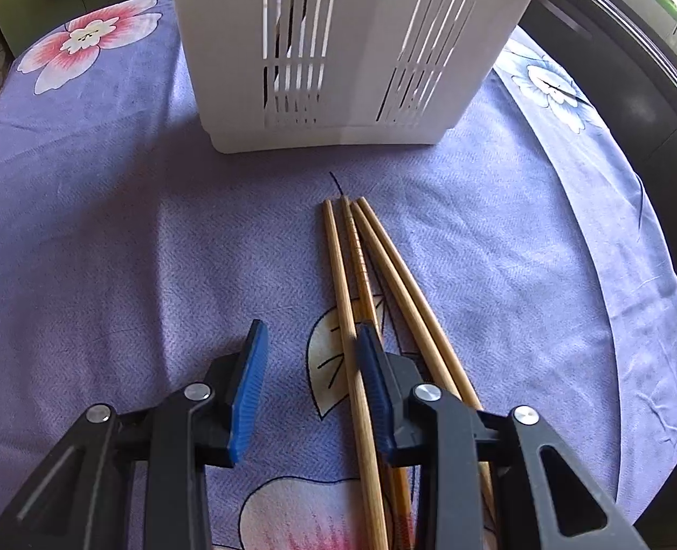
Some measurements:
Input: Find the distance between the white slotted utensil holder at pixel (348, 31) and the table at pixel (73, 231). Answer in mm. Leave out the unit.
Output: 157
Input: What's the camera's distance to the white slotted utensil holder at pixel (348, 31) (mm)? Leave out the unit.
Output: 96
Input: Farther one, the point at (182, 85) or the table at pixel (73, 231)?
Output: point at (182, 85)
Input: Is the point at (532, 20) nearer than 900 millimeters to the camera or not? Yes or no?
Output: Yes.
